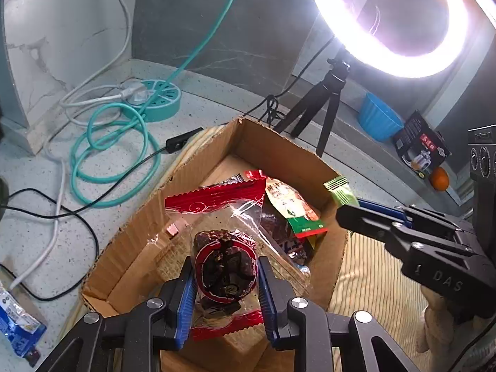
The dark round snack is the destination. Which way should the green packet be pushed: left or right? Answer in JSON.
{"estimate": "left"}
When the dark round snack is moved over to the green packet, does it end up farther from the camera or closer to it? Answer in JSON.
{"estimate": "farther"}
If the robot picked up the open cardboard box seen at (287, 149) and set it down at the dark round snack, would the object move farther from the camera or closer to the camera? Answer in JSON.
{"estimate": "closer"}
